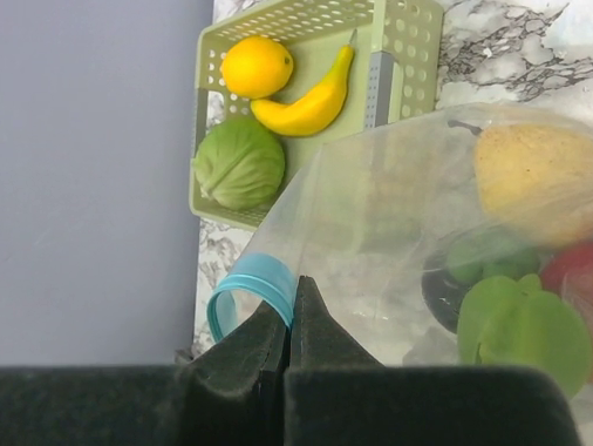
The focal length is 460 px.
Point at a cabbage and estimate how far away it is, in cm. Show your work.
Location: (238, 163)
Opposite edges: (220, 204), (260, 124)
Span in pixels = √((260 − 220)² + (204 − 124)²) = 89 px
Real span ≈ 9.7 cm
Depth = focal length × real span ÷ span in pixels = 460 × 9.7 ÷ 89 = 50.1 cm
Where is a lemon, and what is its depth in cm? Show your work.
Location: (257, 67)
Opposite edges: (228, 54), (285, 83)
Span in pixels = √((285 − 228)² + (83 − 54)²) = 64 px
Real span ≈ 7.0 cm
Depth = focal length × real span ÷ span in pixels = 460 × 7.0 ÷ 64 = 50.3 cm
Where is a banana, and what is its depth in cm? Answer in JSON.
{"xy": [304, 117], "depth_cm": 45.2}
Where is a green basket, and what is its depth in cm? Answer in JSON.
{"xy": [397, 20], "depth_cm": 31.7}
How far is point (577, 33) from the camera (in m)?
0.29
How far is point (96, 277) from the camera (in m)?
0.68
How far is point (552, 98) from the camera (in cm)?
30.1
